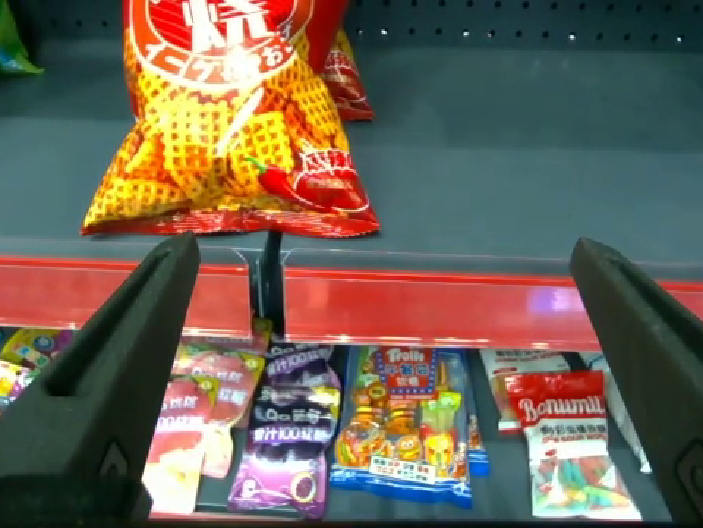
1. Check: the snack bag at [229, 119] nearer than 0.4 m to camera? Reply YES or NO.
YES.
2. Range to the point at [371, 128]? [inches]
13.9
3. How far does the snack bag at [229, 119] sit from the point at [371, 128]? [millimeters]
150
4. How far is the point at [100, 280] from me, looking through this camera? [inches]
9.9
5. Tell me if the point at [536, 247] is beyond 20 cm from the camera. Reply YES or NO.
YES.
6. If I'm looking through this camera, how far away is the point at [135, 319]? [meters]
0.090
